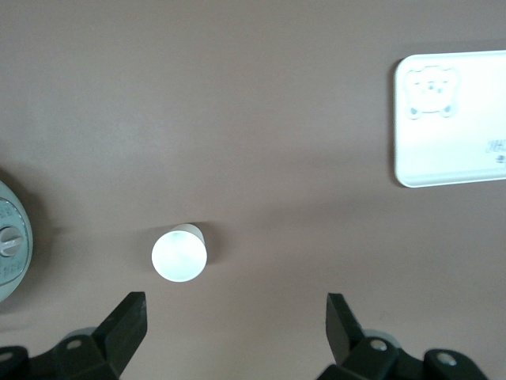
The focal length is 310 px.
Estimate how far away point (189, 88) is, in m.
0.485
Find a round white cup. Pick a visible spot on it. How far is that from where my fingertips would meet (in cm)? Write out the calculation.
Where the fingertips would meet: pixel (236, 309), depth ≈ 16.4 cm
Round white cup: pixel (179, 253), depth ≈ 44.3 cm
Forward = object depth − fingertip depth = 44.3 − 16.4 = 27.9 cm
Right of the fingertips ≈ -9.9 cm
Down from the fingertips ≈ 2.5 cm
Total distance = √(forward² + right² + down²) = √(27.9² + (-9.9)² + 2.5²) = 29.7 cm
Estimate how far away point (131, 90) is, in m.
0.477
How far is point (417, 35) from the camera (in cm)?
51.0
